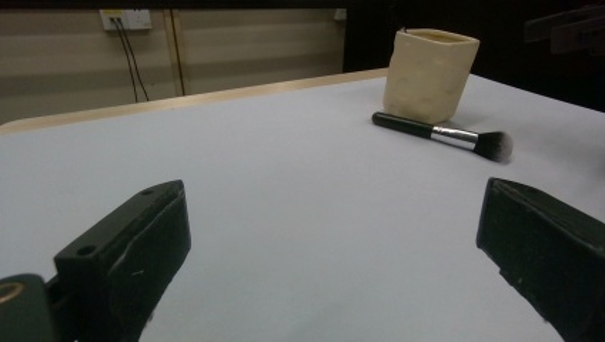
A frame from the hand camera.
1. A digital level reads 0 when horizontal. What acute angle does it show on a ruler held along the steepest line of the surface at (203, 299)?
~0°
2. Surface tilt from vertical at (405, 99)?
~2°
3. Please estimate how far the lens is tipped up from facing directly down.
~57°
